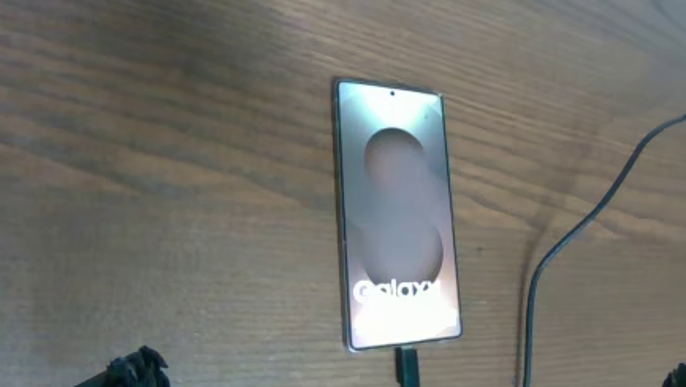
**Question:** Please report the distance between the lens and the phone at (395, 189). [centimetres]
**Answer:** approximately 32.5 cm

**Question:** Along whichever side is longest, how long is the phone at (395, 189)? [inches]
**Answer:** approximately 6.4 in

